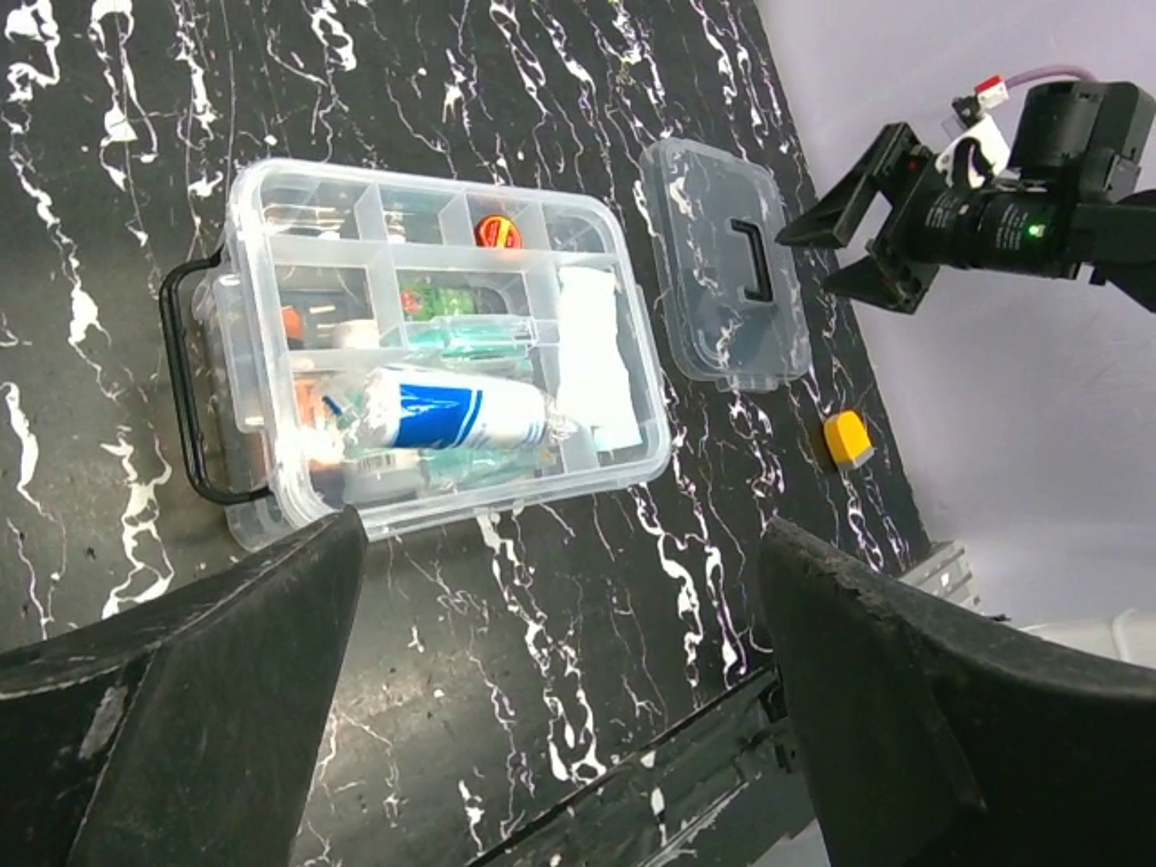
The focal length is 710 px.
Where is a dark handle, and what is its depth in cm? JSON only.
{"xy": [170, 302], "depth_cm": 30.4}
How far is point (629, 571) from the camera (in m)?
0.520
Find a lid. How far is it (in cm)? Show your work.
Position in the image: (736, 324)
Edges: (707, 147), (747, 389)
Size in pixels = √((747 − 707)² + (389 − 147)²) = 245 px
Actual size ≈ 24.0 cm
Distance = focal length × actual size / size in pixels = 710 × 24.0 / 245 = 69.6 cm
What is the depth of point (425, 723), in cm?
40.7
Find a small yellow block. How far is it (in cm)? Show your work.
Position in the image: (844, 432)
Edges: (836, 416), (860, 465)
Size in pixels = √((860 − 836)² + (465 − 416)²) = 55 px
Actual size ≈ 5.3 cm
Distance = focal length × actual size / size in pixels = 710 × 5.3 / 55 = 68.4 cm
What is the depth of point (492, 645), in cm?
44.2
